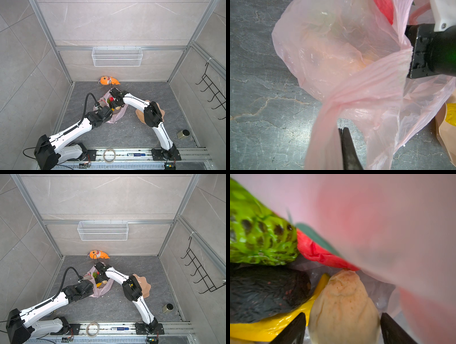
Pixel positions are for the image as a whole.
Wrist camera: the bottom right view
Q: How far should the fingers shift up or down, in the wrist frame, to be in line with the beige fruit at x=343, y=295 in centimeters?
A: 2.7 up
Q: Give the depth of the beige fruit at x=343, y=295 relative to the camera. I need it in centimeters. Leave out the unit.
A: 8.3
